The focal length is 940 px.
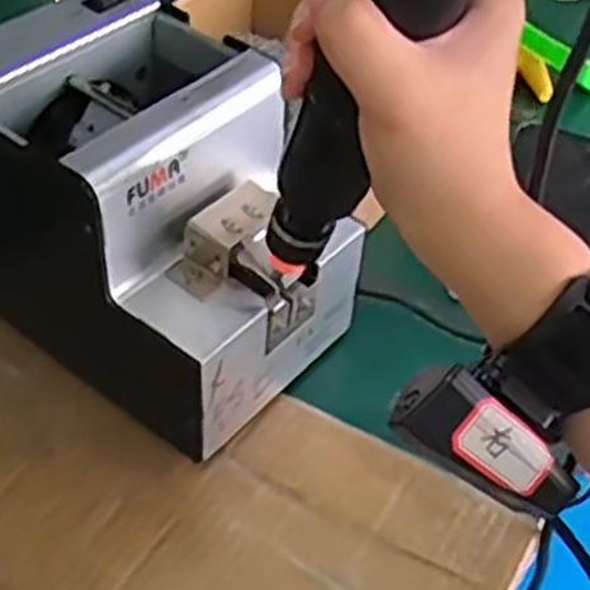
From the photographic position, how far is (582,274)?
0.326 metres

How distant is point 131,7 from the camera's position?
0.482 meters

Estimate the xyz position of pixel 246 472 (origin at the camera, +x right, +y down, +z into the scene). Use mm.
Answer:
(-24, 87, 458)

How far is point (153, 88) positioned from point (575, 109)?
13.54 inches

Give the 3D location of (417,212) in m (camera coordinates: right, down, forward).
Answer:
(0.042, -0.028, 0.325)

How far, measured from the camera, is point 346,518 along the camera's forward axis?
0.443 m

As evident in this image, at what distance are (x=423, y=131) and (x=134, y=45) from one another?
0.239 metres

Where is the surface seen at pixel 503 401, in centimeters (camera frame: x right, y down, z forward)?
(7.5, 3.8, 33.4)

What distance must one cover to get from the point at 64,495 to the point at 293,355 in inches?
5.15

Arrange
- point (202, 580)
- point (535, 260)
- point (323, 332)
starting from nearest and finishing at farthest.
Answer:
point (535, 260), point (202, 580), point (323, 332)

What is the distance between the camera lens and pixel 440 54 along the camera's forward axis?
0.299m

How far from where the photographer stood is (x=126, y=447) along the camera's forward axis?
0.466 metres

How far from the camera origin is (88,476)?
1.492 ft

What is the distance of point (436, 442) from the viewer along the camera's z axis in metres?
0.334

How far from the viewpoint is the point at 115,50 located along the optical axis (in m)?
0.486

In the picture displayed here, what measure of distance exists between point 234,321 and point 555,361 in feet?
0.513

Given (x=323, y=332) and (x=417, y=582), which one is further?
(x=323, y=332)

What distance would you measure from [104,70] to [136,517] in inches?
8.76

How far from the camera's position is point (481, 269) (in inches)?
12.84

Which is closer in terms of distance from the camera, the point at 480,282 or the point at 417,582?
the point at 480,282

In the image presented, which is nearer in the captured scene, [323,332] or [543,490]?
[543,490]

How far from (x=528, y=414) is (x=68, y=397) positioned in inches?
9.91

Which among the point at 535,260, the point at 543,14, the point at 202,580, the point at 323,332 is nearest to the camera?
the point at 535,260
